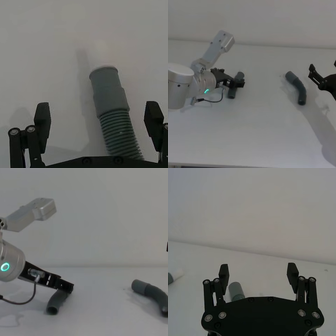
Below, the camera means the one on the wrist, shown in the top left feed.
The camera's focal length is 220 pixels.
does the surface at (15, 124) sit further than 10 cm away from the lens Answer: yes
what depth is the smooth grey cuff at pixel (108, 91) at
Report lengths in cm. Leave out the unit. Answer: 18.3
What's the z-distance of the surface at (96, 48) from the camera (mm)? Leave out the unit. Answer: 236
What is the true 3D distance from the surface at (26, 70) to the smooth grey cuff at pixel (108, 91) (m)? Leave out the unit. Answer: 0.094
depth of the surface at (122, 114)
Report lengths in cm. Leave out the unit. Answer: 17.4
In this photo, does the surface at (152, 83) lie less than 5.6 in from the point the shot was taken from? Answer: no
